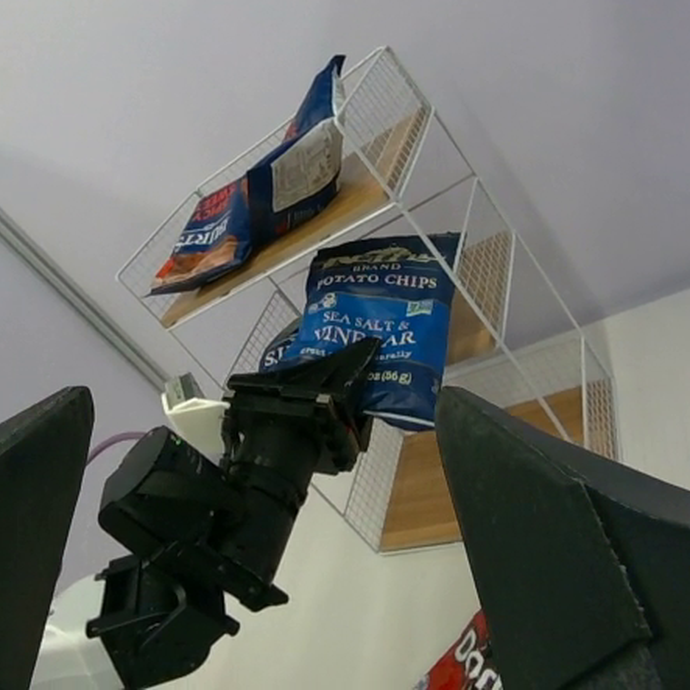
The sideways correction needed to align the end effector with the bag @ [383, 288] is 101 millimeters to the right.
